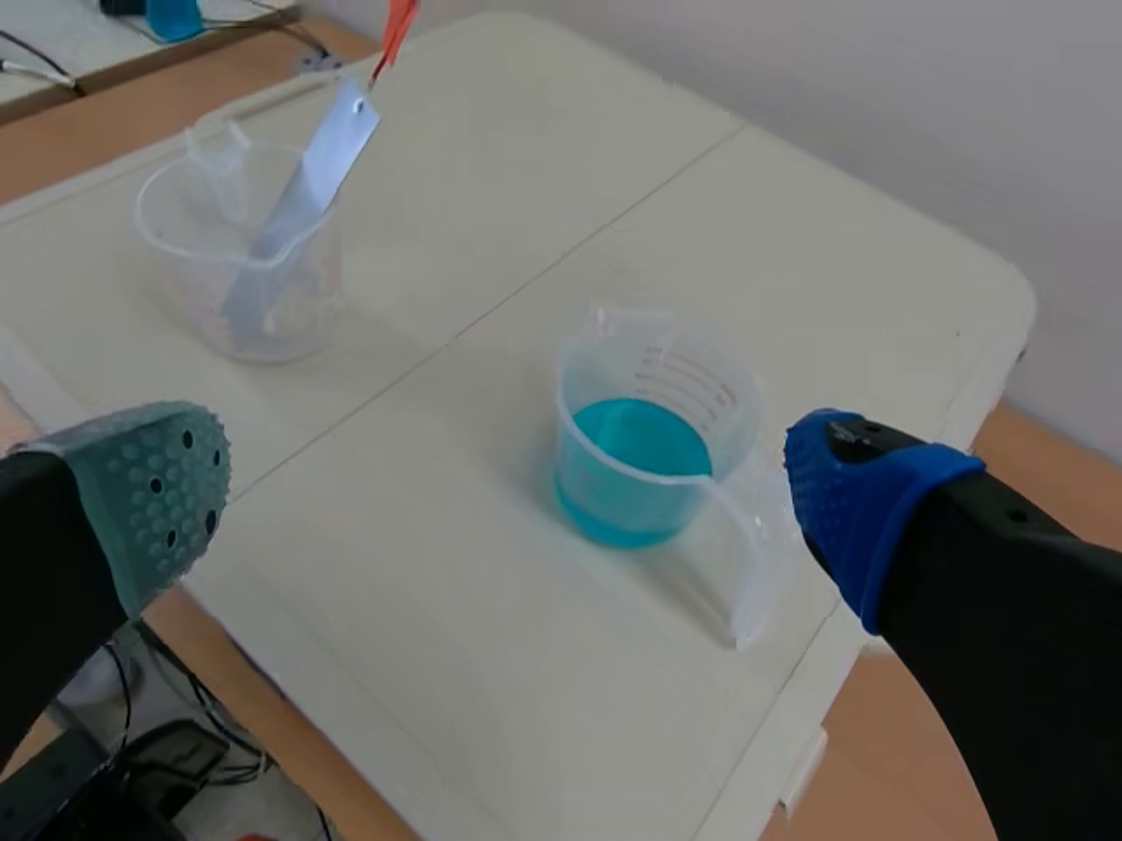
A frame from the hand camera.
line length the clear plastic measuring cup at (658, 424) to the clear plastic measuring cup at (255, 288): 210 mm
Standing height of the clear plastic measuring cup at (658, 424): 84 mm
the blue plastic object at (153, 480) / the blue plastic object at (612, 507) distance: 229 mm
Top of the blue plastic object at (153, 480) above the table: 239 mm
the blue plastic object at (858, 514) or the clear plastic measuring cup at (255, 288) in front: the blue plastic object
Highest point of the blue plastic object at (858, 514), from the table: 250 mm
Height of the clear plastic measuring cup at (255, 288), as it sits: 89 mm
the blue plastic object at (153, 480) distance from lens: 92 mm
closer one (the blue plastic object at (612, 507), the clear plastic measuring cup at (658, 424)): the blue plastic object
